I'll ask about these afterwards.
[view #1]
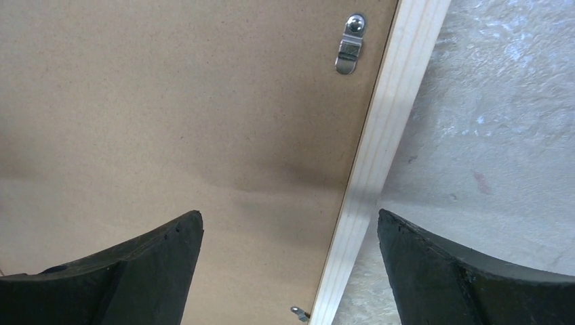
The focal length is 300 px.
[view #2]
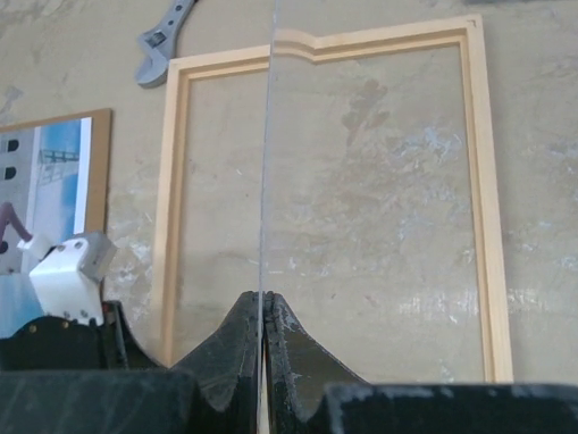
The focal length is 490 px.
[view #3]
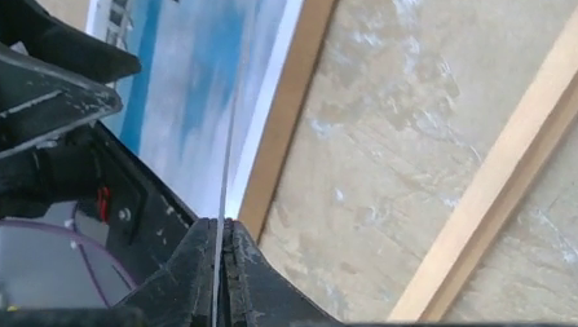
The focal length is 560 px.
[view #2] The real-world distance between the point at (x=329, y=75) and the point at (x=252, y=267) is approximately 0.219 meters.
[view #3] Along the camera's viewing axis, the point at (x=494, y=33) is 0.298 meters out.
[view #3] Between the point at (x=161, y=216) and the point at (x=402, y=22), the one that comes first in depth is the point at (x=402, y=22).
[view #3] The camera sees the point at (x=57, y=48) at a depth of 0.397 meters.
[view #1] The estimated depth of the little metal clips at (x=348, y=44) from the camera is 0.117 meters.
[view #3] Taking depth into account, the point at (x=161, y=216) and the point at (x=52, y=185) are 0.124 meters apart.
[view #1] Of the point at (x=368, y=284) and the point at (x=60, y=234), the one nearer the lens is the point at (x=368, y=284).
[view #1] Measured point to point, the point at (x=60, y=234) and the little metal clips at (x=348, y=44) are 0.268 meters apart.
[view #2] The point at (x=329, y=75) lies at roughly 0.527 meters from the camera.
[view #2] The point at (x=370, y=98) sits 0.510 meters from the camera.
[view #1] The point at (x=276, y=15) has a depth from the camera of 0.117 meters.
